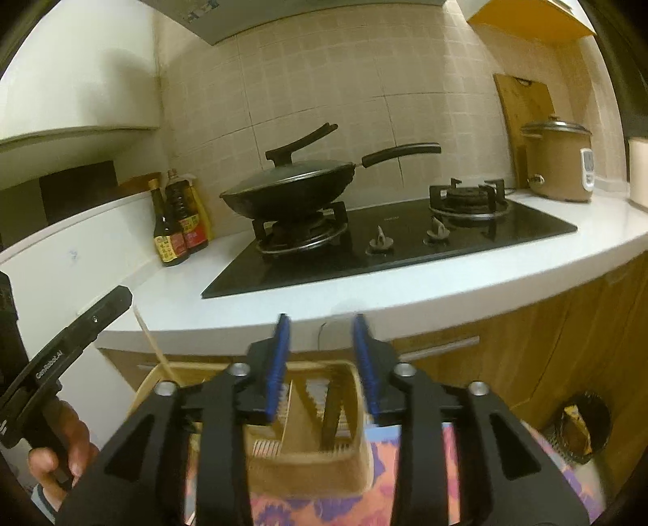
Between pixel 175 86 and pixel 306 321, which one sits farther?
pixel 175 86

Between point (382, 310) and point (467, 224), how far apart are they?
301 mm

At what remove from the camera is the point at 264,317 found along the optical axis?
304mm

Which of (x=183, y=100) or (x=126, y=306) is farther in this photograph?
(x=183, y=100)

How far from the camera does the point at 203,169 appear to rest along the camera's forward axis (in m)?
0.790

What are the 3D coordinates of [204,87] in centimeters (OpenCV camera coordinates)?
(-43.1, -64.3, 66.1)

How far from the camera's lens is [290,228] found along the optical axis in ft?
1.797

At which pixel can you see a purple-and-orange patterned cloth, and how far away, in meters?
(386, 472), 0.179 meters

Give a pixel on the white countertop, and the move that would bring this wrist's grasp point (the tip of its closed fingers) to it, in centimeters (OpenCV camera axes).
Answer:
(404, 291), offset (9.7, -0.3, 15.8)

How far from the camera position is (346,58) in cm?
60.9

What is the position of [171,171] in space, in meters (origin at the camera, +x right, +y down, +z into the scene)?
(-0.501, -0.304, 0.674)

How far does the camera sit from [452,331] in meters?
0.290

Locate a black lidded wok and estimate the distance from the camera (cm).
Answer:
(291, 189), 43.1 cm

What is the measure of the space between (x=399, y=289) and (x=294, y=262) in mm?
210

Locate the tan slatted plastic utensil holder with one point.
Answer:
[308,457]

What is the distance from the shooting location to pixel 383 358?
86mm

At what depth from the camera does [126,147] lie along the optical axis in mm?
709

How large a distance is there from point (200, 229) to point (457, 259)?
29.62 inches

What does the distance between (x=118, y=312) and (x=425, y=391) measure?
0.196 metres

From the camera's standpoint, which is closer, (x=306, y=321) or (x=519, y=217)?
(x=306, y=321)

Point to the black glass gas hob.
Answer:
(397, 251)

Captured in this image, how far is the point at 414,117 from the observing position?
679 millimetres
